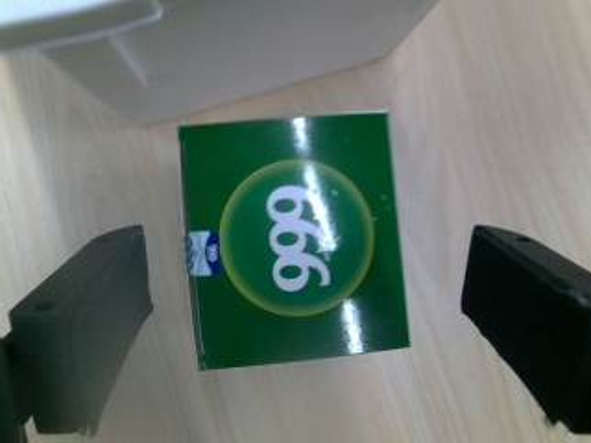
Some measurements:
### Camera-to-point at column 409, row 279 range? In centimeters, please. Just the number.
22.7

### Measure the point at column 218, row 425 to the point at column 237, row 65, straight line. In centimeters, please. Just the number.
18.2

### From the camera's viewpoint, is the point at column 392, row 122 closer in than the point at column 237, row 65?
No.

### Which object, the point at column 200, row 100 or the point at column 523, row 102, has more distance to the camera?
point at column 523, row 102

### Find the distance between the point at column 218, row 425 and the camera. In centimeters, please. Just the number.
21.3

### Q: distance between the point at column 200, row 100 and the point at column 523, row 102? In centimeters, please. Just the number.
18.1

